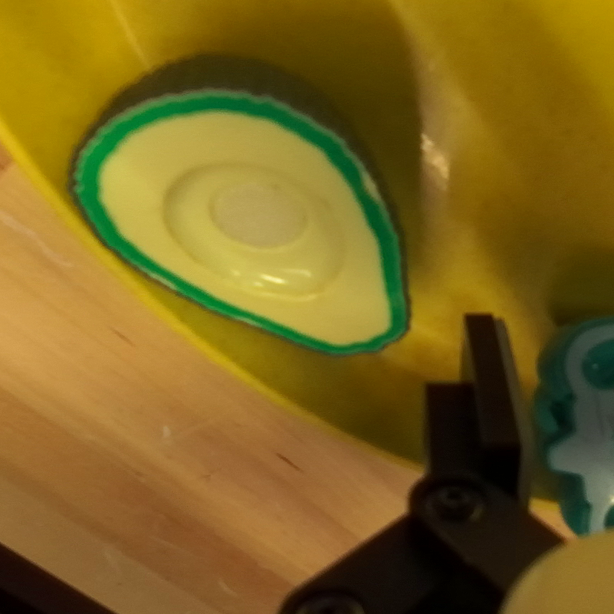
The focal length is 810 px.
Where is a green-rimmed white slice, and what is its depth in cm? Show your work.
Position in the image: (224, 188)
Edge pixels: (106, 112), (403, 278)
Apparent span = √((403 − 106)² + (278 − 112)²) = 340 px
Physical span ≈ 5.3 cm
Depth = focal length × physical span ÷ apparent span = 810 × 5.3 ÷ 340 = 12.6 cm
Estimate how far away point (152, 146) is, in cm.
12.3
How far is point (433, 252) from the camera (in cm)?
16.1
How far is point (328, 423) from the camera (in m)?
0.164
